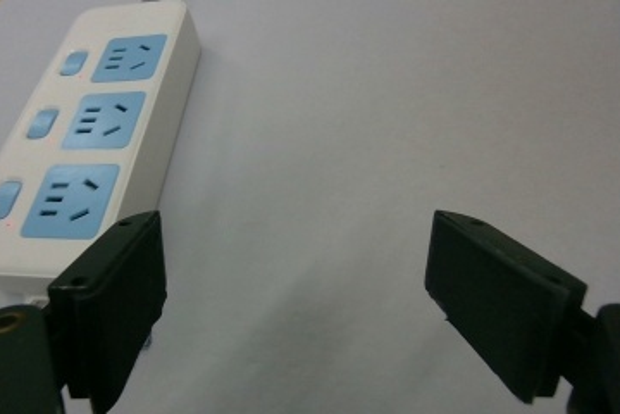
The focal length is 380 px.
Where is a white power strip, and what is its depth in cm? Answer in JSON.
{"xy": [74, 176], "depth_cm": 15.6}
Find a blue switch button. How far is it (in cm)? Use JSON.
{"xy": [9, 188], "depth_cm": 15.9}
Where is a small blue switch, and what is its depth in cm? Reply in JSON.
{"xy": [45, 118], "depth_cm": 17.9}
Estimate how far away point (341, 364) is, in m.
0.134
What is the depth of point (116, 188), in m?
0.150
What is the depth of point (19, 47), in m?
0.271
